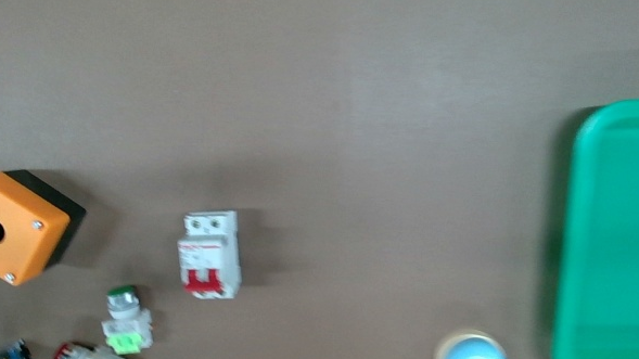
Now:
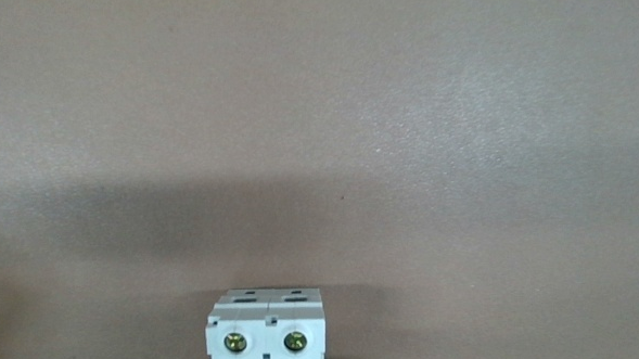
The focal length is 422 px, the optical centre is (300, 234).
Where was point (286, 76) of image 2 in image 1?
[221, 124]
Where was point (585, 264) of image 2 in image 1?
[344, 199]
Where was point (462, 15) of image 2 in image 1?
[289, 100]
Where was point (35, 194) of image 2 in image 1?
[124, 171]
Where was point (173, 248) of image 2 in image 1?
[179, 193]
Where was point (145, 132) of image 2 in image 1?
[167, 146]
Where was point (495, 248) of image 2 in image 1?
[307, 193]
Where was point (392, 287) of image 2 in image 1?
[267, 209]
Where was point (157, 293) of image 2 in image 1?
[173, 211]
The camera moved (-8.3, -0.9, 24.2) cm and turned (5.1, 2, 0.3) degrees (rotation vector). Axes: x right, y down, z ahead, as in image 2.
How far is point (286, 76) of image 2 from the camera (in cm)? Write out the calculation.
Same point in image 1: (221, 124)
Lens distortion: small
Without the rotation = (221, 124) rotated by (-5.1, -2, -0.3) degrees = (207, 163)
Disparity in y = 163 - 76 = 87 px
Pixels from centre = 163 - 234 = -71 px
Depth = (focal length · move down - pixels from centre · move ahead) / disparity = (422 · (-0.9) - (-71) · 24.2) / 87 = (-379.8 - (-1718.2)) / 87 = 1338.4 / 87 = 15.4 cm
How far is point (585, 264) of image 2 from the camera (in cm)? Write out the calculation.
Same point in image 1: (344, 199)
Lens distortion: small
Without the rotation = (344, 199) rotated by (-5.1, -2, -0.3) degrees = (329, 237)
Disparity in x = 329 - 585 = -256 px
Pixels from centre = 329 - 300 = 29 px
Depth = (focal length · move right - pixels from centre · move ahead) / disparity = (422 · (-8.3) - 29 · 24.2) / (-256) = (-3502.6 - 701.8) / (-256) = -4204.4 / (-256) = 16.4 cm
